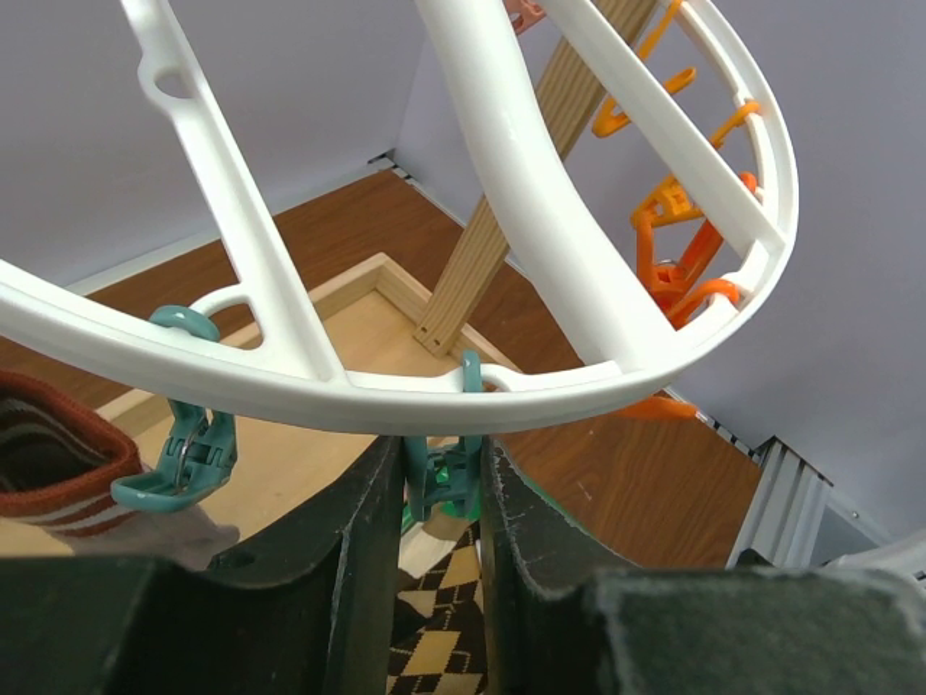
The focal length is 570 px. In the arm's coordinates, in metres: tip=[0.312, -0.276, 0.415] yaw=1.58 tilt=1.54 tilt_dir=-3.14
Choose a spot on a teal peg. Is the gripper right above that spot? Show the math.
Teal peg: at (442, 493)
Where the gripper would land: (441, 445)
Offset right in the picture ≈ 0.001 m
Offset up in the picture ≈ -0.013 m
Picture right, in the arm's axes = (cos(yaw), sin(yaw)) = (cos(1.58), sin(1.58)) = (-0.009, 1.000)
Picture up, in the arm's axes = (-sin(yaw), cos(yaw)) = (-1.000, -0.009)
Move = offset right × picture right + offset up × picture up = 0.001 × (-0.009, 1.000) + (-0.013) × (-1.000, -0.009) = (0.013, 0.001) m
Goal = tip + move = (0.312, -0.276) + (0.013, 0.001) = (0.325, -0.275) m
Distance to move = √(0.013² + 0.001²) = 0.013 m
Lined up (within 0.02 m)? 0.013 < 0.02, so yes
